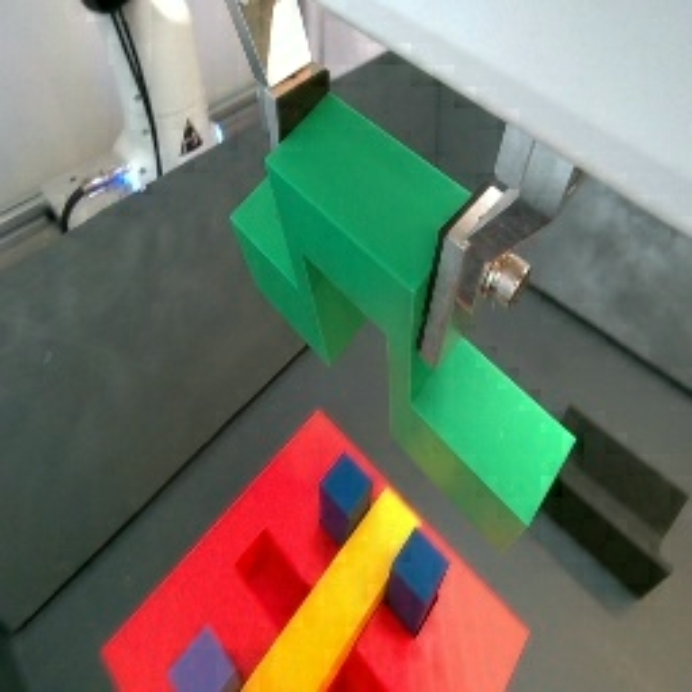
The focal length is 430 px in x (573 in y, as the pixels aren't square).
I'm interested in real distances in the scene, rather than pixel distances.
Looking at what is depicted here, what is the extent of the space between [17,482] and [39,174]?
19.70 inches

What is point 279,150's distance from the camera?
0.145 meters

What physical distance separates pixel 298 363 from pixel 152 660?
0.284 meters

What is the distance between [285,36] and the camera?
14.1cm

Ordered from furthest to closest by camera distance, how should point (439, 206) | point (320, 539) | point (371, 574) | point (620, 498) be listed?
point (620, 498)
point (320, 539)
point (371, 574)
point (439, 206)

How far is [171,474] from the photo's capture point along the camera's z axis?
0.438 m

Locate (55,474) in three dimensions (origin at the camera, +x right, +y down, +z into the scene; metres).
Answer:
(-0.257, 0.086, 0.381)

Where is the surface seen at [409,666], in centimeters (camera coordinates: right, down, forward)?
(5.3, 17.6, 31.0)

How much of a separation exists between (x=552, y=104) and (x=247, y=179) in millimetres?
468

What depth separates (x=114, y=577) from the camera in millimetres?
392

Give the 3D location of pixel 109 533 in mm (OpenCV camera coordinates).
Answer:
(-220, 134, 404)

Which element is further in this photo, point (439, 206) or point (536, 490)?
point (536, 490)

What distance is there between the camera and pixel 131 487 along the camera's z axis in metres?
0.416

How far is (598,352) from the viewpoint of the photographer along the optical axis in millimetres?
545

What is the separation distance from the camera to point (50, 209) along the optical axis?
0.691 m

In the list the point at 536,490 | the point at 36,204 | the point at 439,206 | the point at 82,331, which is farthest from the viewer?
the point at 36,204

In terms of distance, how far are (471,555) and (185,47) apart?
56.0 centimetres

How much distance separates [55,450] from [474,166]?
60.5 cm

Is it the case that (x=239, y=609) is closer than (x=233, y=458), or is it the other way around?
(x=239, y=609)

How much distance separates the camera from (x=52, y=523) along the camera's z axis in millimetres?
379

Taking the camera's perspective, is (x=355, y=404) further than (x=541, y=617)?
Yes

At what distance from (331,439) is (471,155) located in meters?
0.432

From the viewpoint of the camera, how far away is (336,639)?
0.293 metres
